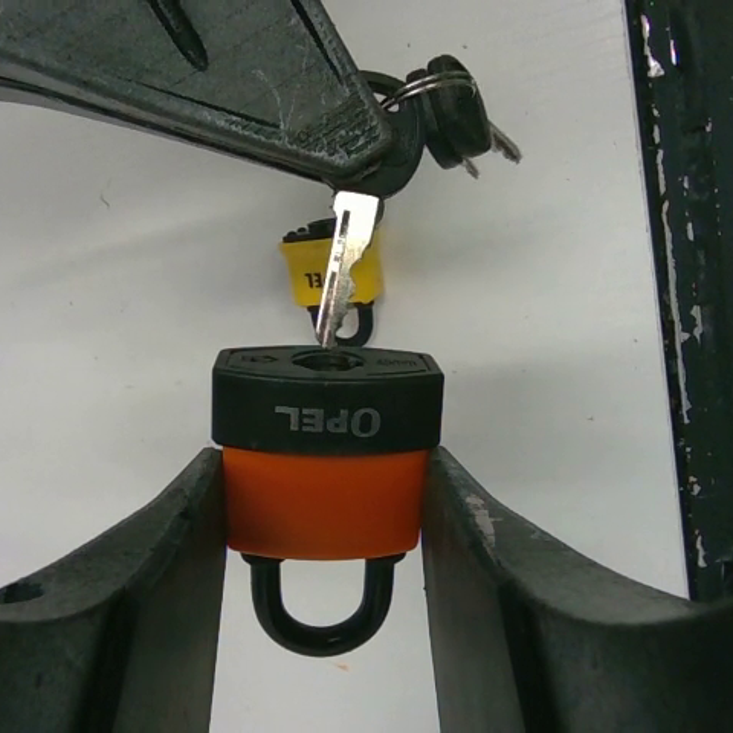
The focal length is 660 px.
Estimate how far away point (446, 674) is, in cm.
11.0
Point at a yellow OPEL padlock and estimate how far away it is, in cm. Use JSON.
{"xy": [304, 245], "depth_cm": 32.3}
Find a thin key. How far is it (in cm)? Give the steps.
Position in the image: (355, 205)
Edges: (327, 347), (358, 193)
Span in the image = √((358 - 327)² + (347 - 193)²) = 157 px
Real span ≈ 3.4 cm
Distance = focal length · real span / span in the image = 660 · 3.4 / 157 = 14.3 cm
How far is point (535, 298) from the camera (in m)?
0.306
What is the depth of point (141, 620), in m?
0.073
